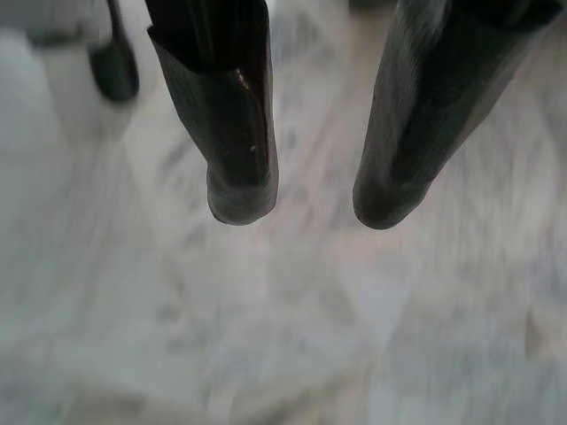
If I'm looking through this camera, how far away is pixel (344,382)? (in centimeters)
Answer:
81.4 cm
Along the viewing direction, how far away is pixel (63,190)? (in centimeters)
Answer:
59.0 cm
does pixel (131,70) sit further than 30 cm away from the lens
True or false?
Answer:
true
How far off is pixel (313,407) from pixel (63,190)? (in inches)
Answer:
27.4 in
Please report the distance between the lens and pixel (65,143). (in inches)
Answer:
22.7 in
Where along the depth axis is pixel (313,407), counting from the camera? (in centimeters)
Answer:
80.7 cm
